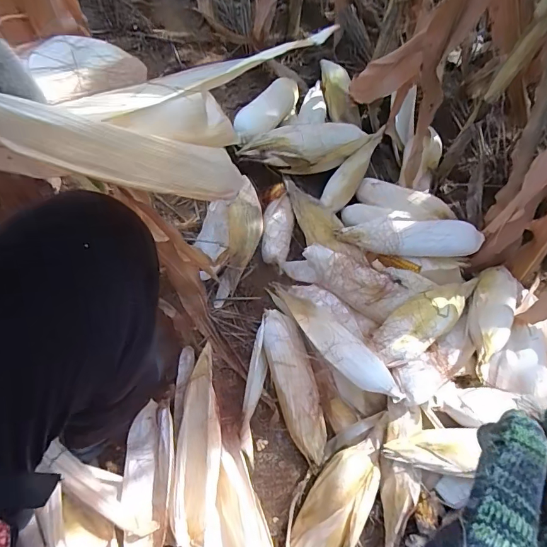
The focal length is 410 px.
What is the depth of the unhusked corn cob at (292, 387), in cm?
69.3
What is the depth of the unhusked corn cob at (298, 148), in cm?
87.7
